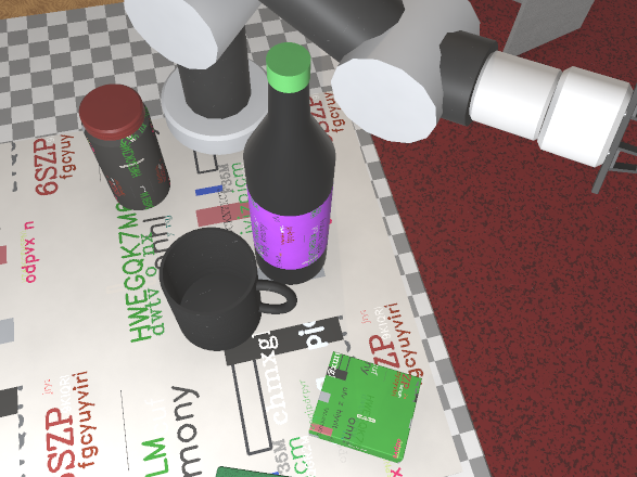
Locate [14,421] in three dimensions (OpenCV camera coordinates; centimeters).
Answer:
(-27.9, 16.8, 62.3)

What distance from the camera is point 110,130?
59.5 centimetres

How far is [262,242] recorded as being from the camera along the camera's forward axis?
62.4 centimetres

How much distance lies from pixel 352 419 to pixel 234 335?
0.134 metres

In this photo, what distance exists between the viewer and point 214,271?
685 millimetres

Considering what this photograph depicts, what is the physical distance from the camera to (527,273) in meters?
1.622

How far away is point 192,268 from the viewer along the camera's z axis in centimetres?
65.7

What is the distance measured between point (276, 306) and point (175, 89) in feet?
0.946

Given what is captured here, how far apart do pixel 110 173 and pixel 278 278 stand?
0.196 meters

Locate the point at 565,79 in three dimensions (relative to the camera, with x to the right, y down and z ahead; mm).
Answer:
(195, -125, 510)

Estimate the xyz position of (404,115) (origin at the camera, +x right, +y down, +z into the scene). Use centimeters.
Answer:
(7.3, -10.5, 55.9)

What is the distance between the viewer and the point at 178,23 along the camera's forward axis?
0.589 m

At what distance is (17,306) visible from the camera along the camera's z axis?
0.672 m

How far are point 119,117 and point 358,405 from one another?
13.43 inches

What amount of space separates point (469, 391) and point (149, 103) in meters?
1.017

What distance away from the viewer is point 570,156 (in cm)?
53.5

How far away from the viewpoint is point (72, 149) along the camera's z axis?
2.485 ft
